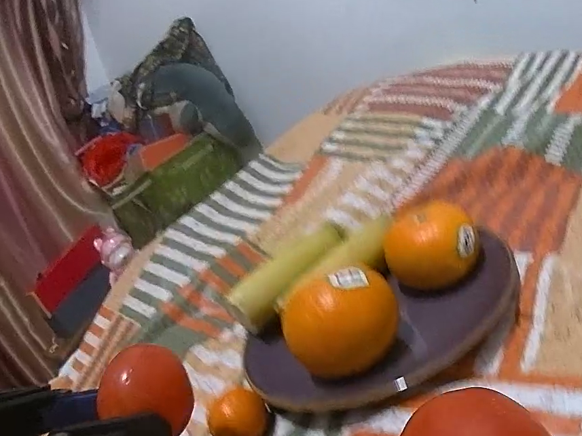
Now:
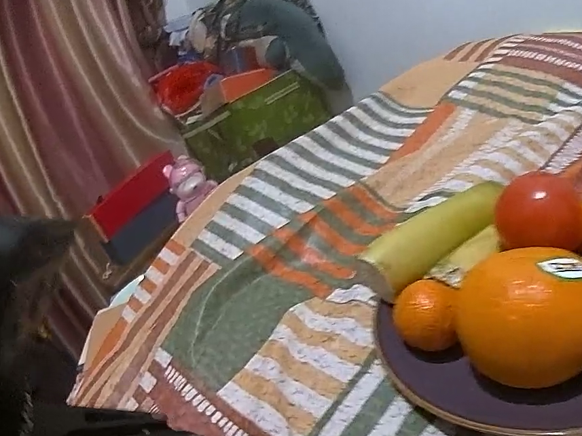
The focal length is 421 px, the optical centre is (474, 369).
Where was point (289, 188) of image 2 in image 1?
[192, 251]
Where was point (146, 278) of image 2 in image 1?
[85, 343]
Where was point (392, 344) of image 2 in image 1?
[255, 363]
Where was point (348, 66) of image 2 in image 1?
[256, 122]
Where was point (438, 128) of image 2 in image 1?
[312, 180]
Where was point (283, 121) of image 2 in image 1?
[200, 184]
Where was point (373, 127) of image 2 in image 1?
[258, 188]
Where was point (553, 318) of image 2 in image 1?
[336, 318]
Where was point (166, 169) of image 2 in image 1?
[97, 242]
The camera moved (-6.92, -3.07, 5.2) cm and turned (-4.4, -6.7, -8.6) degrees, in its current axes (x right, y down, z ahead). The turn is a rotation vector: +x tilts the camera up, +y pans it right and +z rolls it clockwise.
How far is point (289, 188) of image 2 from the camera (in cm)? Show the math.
Same point in image 1: (192, 251)
Lens distortion: too large to triangulate
Depth by eye ≈ 36.4 cm
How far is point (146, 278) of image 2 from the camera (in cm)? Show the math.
Same point in image 1: (85, 343)
Lens distortion: too large to triangulate
Depth by eye ≈ 33.3 cm
